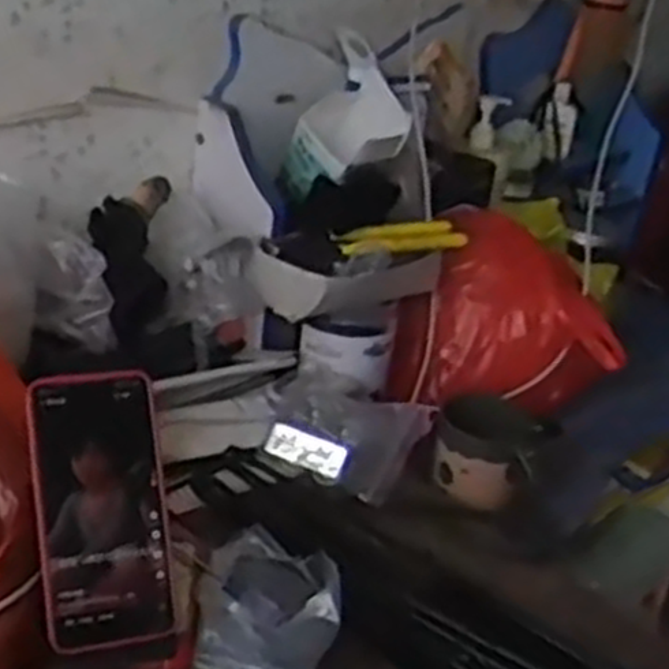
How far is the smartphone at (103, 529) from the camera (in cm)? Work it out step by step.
Edges: (88, 373), (114, 648)
Actual size parallel to the image plane ~ 16.8 cm
Size in pixels = sqrt((114 - 88)**2 + (648 - 373)**2) = 276 px
Focal length ~ 1030 px
Distance from the camera = focal length * actual size / size in pixels = 1030 * 16.8 / 276 = 62.7 cm
